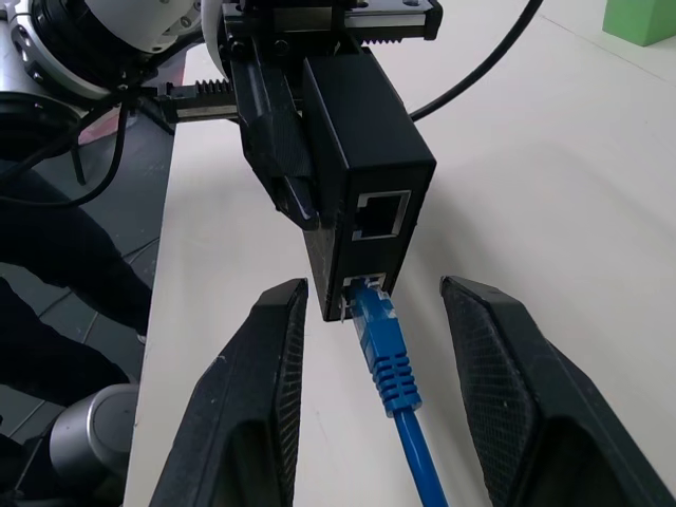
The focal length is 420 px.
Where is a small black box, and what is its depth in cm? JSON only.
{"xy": [374, 161], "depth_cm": 8.7}
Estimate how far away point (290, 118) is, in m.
0.109
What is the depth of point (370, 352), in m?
0.105
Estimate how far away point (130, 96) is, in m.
0.231
